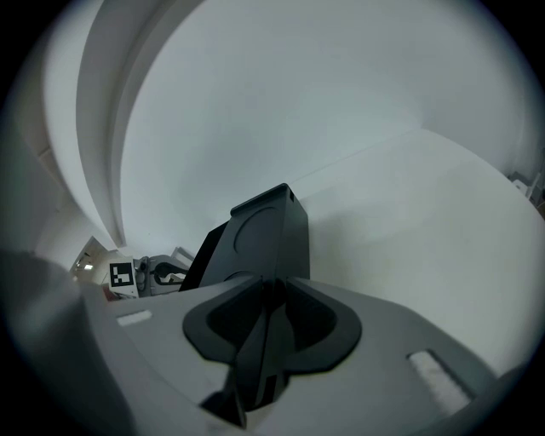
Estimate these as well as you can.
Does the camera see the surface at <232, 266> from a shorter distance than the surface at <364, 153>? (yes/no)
Yes
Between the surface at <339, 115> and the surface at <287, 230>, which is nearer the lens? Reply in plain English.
Looking at the surface at <287, 230> and the surface at <339, 115>, the camera sits closer to the surface at <287, 230>.
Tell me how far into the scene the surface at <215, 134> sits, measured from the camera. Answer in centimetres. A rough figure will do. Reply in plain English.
The distance between the lens and the surface at <215, 134> is 29 cm.
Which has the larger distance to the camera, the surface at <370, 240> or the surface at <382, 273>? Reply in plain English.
Of the two, the surface at <370, 240> and the surface at <382, 273>, the farther is the surface at <370, 240>.
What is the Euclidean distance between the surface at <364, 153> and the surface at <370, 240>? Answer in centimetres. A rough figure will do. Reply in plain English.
The vector from the surface at <364, 153> to the surface at <370, 240> has a length of 22 cm.
